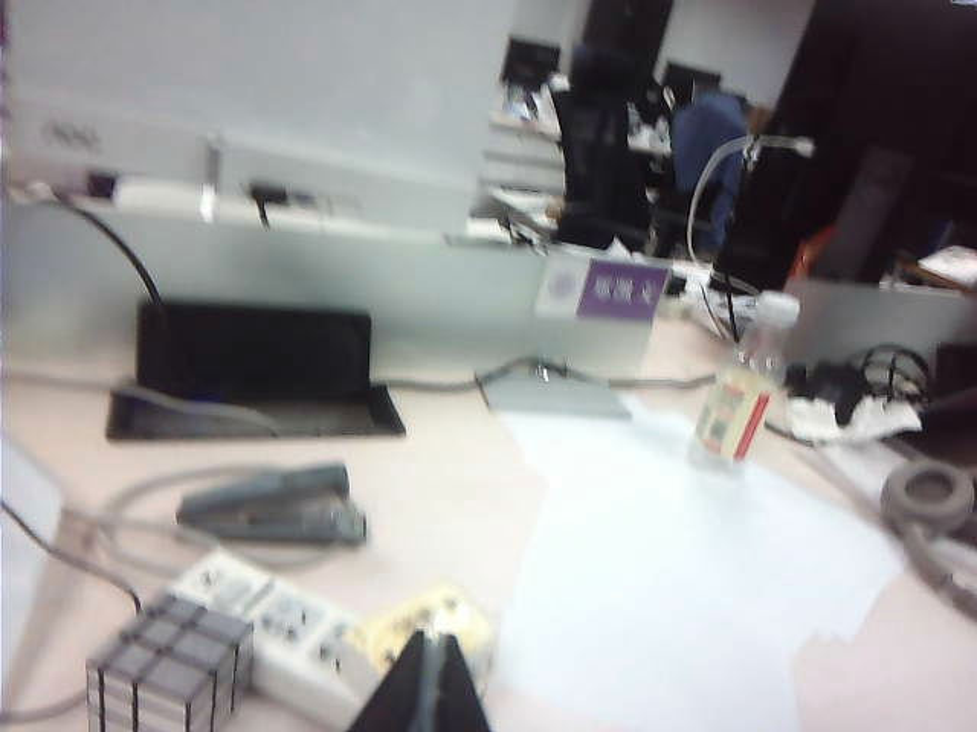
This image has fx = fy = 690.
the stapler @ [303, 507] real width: 4.9 cm.
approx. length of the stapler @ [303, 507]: 13.1 cm.
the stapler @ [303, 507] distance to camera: 52.6 cm.
